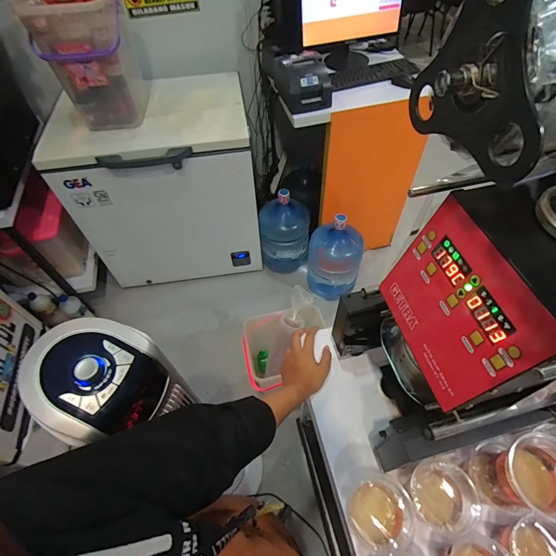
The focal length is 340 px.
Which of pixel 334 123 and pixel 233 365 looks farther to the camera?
pixel 233 365

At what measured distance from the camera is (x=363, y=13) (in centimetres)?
139.7

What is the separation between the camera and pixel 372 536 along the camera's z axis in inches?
17.74

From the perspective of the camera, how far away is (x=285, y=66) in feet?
4.044

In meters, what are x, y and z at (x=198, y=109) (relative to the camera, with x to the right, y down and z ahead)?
(-0.331, -0.705, 1.413)

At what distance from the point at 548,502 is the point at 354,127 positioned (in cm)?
127.1

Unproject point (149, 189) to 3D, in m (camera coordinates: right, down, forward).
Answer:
(-0.548, -0.377, 1.435)

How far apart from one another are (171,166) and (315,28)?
2.699 feet

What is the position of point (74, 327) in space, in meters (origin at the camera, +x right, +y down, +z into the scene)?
(-0.303, 0.074, 0.503)

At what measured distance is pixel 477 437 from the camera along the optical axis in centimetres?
42.4

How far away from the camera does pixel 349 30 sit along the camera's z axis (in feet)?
4.702

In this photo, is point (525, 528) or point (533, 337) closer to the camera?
point (533, 337)

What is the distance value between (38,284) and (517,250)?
196.6 centimetres

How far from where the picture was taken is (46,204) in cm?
146.2

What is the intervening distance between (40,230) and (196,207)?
692mm

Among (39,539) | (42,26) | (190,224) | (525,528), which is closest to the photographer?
(39,539)

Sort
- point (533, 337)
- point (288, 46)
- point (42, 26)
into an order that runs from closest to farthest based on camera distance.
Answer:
point (533, 337)
point (42, 26)
point (288, 46)

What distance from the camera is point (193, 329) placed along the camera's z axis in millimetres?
1759

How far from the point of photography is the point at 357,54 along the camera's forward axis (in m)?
1.504

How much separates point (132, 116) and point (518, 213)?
4.712 feet

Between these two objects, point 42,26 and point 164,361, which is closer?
point 164,361

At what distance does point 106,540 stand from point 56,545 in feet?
0.101

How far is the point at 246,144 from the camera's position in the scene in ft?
4.307
